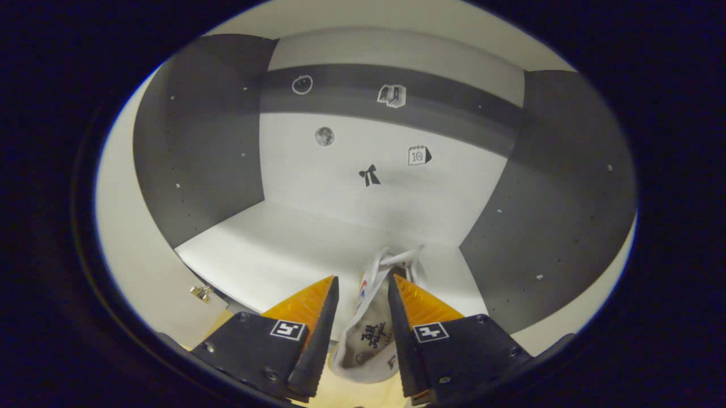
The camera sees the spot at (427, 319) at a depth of 79 mm.
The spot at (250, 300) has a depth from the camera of 160 mm.
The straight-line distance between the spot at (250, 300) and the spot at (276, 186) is 311 mm.
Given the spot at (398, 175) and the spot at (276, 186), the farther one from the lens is the spot at (276, 186).
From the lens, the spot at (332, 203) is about 394 mm away.
